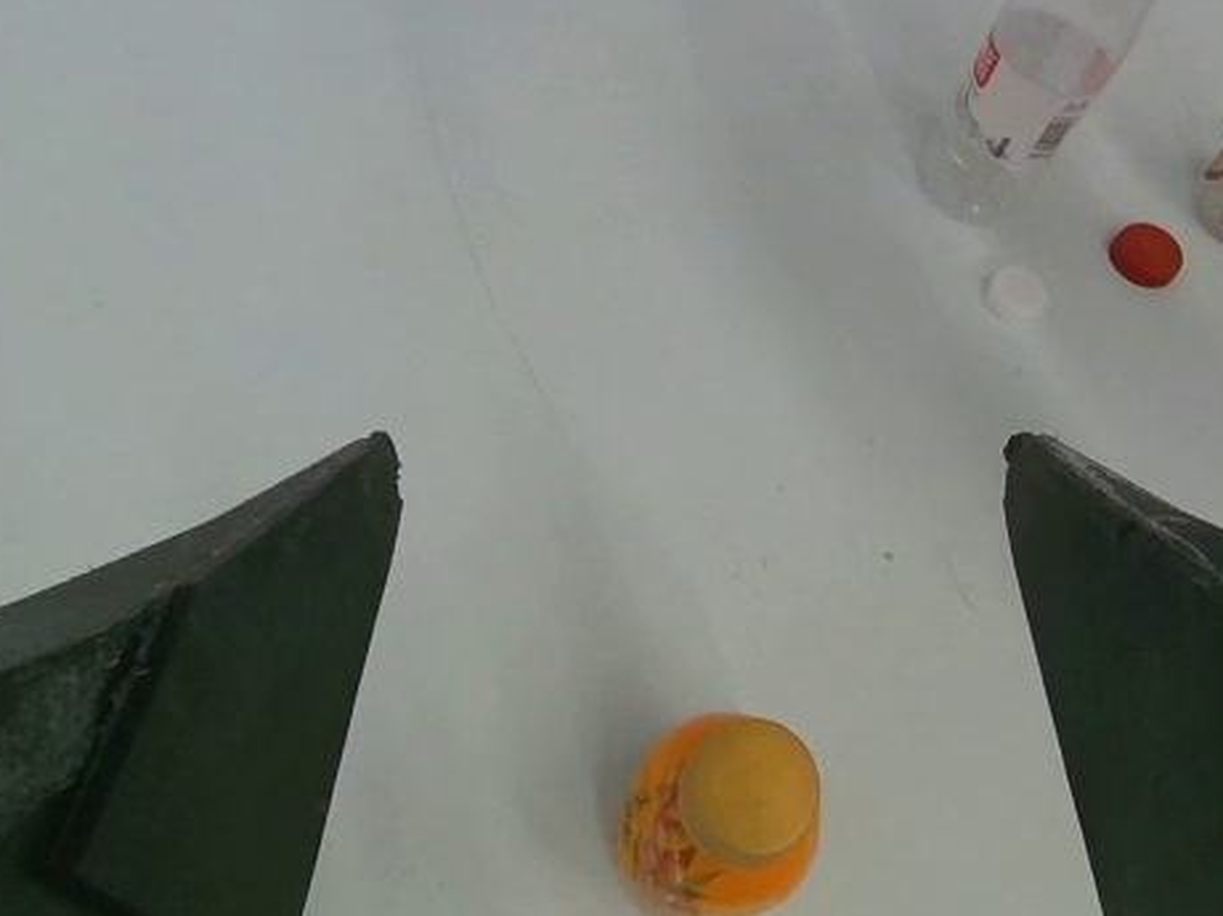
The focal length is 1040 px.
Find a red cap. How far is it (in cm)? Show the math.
Location: (1147, 256)
Edge pixels: (1122, 230), (1173, 281)
Span in pixels = √((1173 − 1122)² + (281 − 230)²) = 72 px
True span ≈ 4.0 cm
Distance from the camera = focal length × true span ÷ span in pixels = 1040 × 4.0 ÷ 72 = 57.8 cm
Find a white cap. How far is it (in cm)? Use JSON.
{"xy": [1017, 301], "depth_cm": 56.7}
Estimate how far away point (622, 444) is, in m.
0.48
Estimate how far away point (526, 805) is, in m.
0.39
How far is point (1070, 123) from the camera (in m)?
0.53
